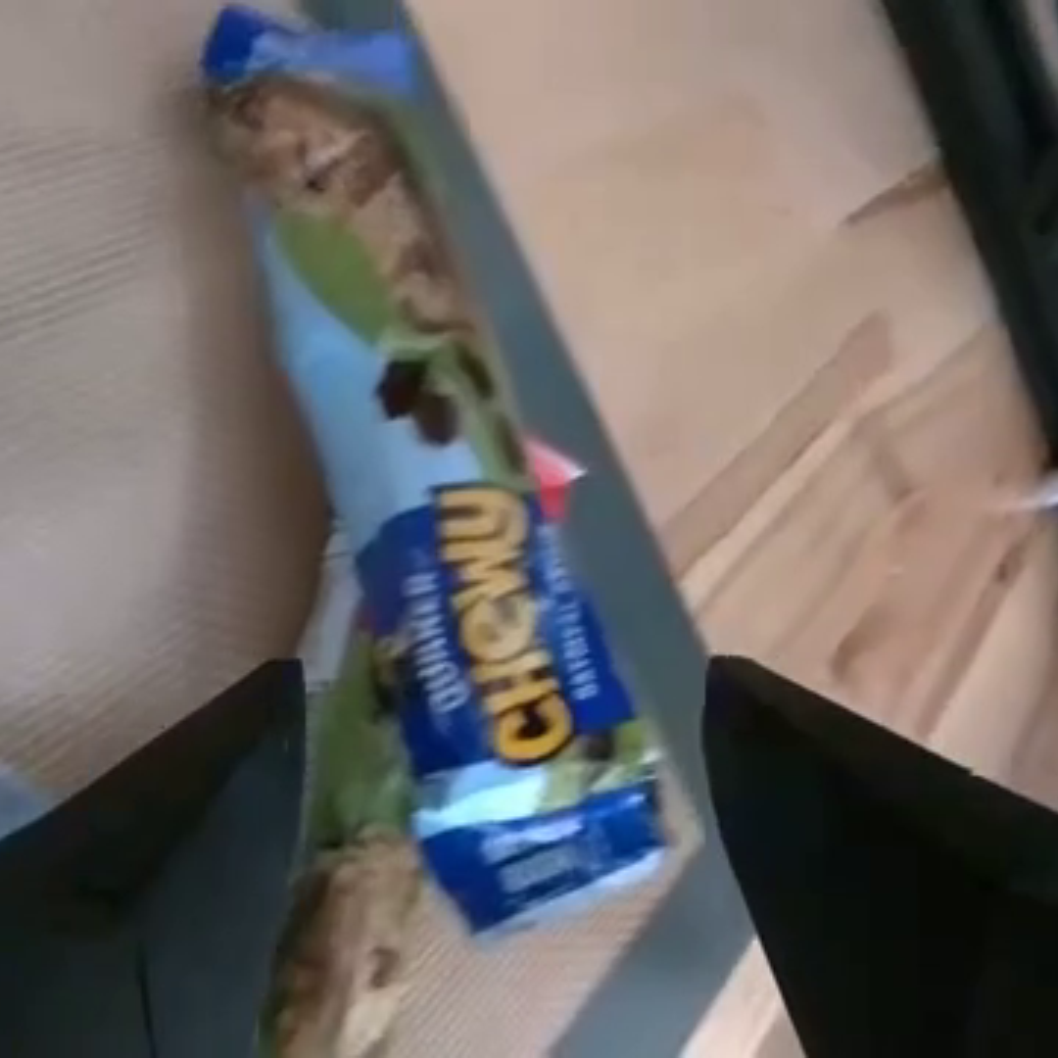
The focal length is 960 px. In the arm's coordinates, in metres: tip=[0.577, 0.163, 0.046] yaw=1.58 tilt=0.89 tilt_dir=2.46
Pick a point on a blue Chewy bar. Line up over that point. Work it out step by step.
Blue Chewy bar: at (474, 633)
Spot straight below the gripper: (500, 694)
Offset right in the image ≈ -0.002 m
Offset up in the image ≈ 0.008 m
Image right, in the arm's axes = (cos(yaw), sin(yaw)) = (cos(1.58), sin(1.58)) = (-0.009, 1.000)
Image up, in the arm's axes = (-sin(yaw), cos(yaw)) = (-1.000, -0.009)
Move = offset right × image right + offset up × image up = -0.002 × (-0.009, 1.000) + 0.008 × (-1.000, -0.009) = (-0.008, -0.002) m
New position = tip + move = (0.577, 0.163) + (-0.008, -0.002) = (0.569, 0.161) m
Distance to move = √((-0.008)² + (-0.002)²) = 0.008 m
Already lined up (within 0.02 m)? 0.008 < 0.02, so yes
